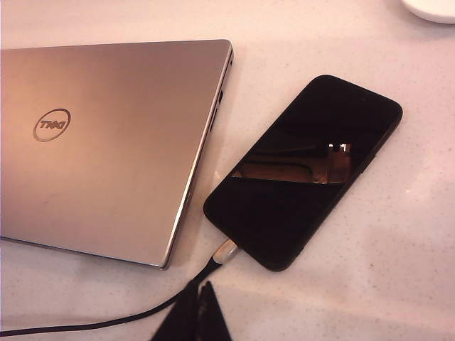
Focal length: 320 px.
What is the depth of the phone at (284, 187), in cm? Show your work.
Physical size ≈ 16.3 cm
Edge pixels: (237, 245), (365, 89)
Size in the image = √((365 - 237)² + (245 - 89)²) = 202 px
Distance = focal length × physical size / size in the image = 320 × 16.3 / 202 = 25.8 cm
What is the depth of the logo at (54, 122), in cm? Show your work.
Physical size ≈ 4.0 cm
Edge pixels: (34, 136), (69, 113)
Size in the image = √((69 - 34)² + (136 - 113)²) = 42 px
Distance = focal length × physical size / size in the image = 320 × 4.0 / 42 = 30.5 cm
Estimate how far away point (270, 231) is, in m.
0.23
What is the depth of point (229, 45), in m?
0.32
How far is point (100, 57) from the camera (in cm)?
35.8
